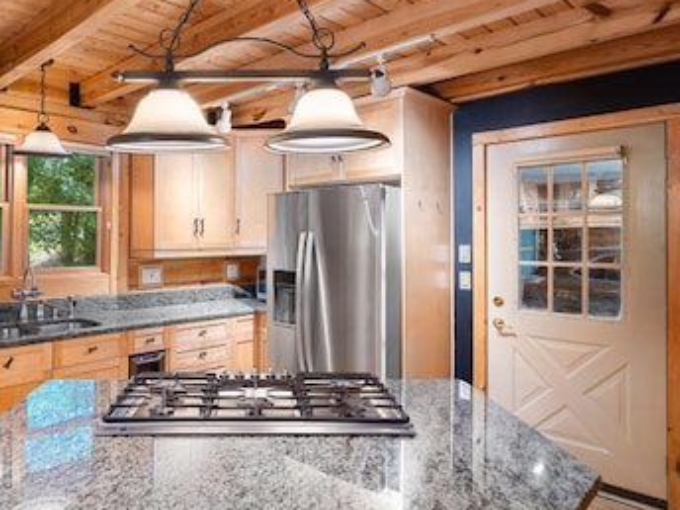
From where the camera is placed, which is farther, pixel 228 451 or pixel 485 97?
pixel 485 97

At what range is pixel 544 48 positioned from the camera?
9.67ft

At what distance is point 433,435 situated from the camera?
1590 mm

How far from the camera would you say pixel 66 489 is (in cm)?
113

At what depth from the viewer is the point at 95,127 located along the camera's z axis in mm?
3593

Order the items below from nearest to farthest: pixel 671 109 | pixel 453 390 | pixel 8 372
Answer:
pixel 453 390, pixel 8 372, pixel 671 109

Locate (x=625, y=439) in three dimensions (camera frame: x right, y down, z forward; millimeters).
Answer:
(1512, 1002, 3303)

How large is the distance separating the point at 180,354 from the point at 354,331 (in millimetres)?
1179

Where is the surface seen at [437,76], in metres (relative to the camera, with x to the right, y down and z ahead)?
(0.53, -1.03, 3.23)

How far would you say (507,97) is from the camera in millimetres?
3602

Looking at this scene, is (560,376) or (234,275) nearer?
(560,376)

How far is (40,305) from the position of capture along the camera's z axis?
320cm

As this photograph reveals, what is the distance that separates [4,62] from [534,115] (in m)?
3.10

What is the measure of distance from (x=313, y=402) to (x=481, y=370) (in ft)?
7.36

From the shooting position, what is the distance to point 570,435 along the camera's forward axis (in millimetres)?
3470

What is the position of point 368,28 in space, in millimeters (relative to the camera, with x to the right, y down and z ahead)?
(121, -1103, 2682)

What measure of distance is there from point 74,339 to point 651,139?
130 inches

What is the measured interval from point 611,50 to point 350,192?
156cm

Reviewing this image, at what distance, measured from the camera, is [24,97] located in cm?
319

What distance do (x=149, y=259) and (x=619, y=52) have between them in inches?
124

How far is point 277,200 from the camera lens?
3.64 m

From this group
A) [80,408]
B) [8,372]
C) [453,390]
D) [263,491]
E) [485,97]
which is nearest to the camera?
[263,491]
